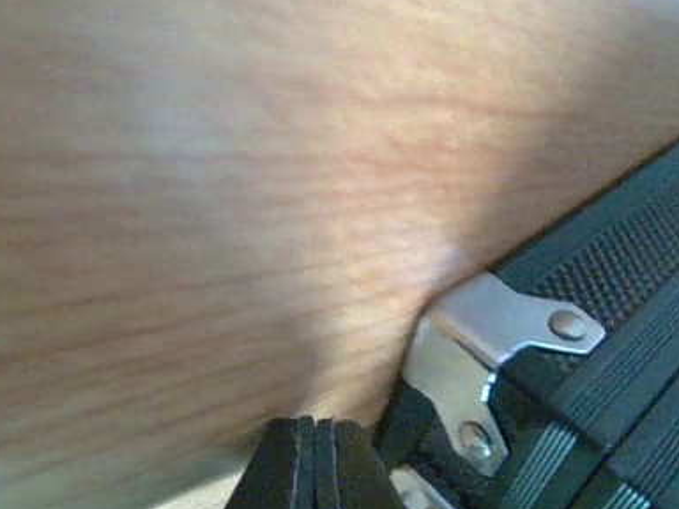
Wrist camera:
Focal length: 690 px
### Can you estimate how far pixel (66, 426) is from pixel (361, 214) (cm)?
3.7

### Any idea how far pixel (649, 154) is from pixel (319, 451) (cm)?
11.2

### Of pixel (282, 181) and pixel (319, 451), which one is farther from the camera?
pixel (319, 451)

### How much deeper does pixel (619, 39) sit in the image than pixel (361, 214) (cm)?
2.5

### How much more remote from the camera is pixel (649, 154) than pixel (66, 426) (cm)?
9.5

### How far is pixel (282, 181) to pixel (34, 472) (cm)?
3.4

